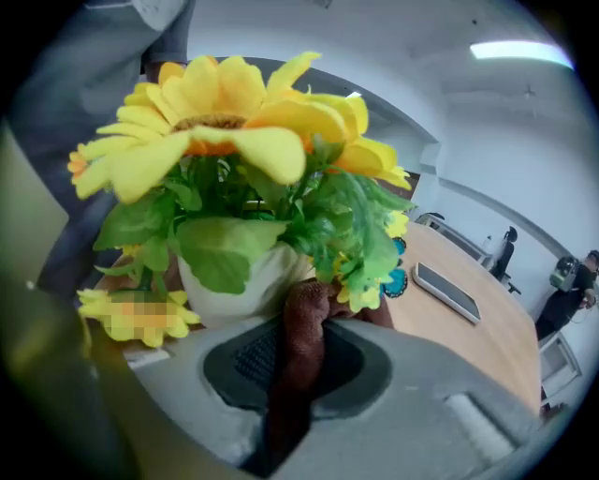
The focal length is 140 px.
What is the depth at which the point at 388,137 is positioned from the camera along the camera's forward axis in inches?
122.21

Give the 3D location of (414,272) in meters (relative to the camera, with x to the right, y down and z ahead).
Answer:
(0.226, 0.064, 0.236)

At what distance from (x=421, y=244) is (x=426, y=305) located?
35.9 cm

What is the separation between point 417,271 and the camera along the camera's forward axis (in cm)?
23.1

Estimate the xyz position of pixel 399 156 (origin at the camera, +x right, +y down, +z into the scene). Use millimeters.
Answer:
(2530, -2195, 2903)

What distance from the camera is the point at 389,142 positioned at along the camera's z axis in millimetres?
3112

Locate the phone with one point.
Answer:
(448,292)

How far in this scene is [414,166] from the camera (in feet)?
8.329

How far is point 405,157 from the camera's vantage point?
272.0 cm

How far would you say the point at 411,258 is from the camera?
0.309 m

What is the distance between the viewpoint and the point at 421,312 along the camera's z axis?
0.517 feet

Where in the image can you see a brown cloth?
(301,337)

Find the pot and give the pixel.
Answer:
(262, 294)

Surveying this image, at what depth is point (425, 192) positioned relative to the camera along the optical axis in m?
2.299
